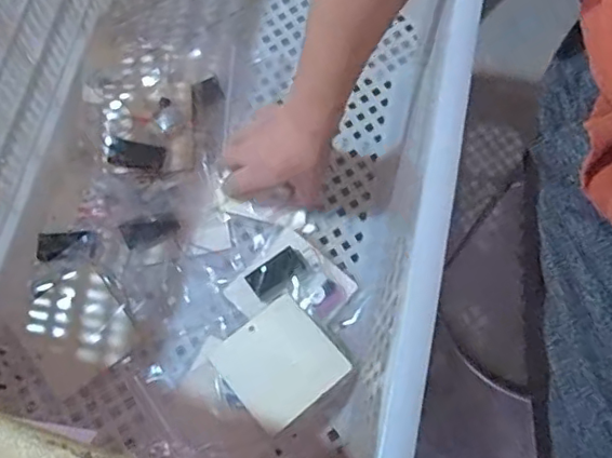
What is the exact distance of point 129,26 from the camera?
0.75 metres

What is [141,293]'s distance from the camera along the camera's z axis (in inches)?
25.12

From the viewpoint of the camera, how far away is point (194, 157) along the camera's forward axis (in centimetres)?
67.3

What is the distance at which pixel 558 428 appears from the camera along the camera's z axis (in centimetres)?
41.2

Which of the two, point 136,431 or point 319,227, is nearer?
point 136,431

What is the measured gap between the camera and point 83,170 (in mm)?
688

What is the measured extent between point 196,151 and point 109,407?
28.0cm

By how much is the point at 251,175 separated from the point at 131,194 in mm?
150

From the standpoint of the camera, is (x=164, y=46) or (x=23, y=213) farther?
(x=164, y=46)

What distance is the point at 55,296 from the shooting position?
2.053 ft

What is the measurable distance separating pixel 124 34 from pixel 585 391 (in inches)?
24.81

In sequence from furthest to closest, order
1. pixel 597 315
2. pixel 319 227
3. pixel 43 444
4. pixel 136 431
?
pixel 319 227
pixel 136 431
pixel 597 315
pixel 43 444

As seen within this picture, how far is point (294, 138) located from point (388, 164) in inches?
7.12

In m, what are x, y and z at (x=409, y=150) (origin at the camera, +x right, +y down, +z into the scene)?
(0.115, -0.088, 0.688)

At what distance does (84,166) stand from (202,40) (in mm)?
207

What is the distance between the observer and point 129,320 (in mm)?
621

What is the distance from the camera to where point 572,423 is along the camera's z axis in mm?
402

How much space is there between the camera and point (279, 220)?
65.6 centimetres

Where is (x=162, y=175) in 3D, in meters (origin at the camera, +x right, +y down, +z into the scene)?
(-0.156, -0.058, 0.670)

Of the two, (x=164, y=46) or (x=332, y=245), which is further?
(x=164, y=46)

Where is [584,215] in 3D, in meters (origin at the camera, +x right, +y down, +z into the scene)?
(0.172, -0.008, 0.380)

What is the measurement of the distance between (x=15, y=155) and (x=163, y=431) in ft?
1.03

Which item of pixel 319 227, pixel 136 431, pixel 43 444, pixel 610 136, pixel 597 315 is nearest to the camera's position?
pixel 43 444
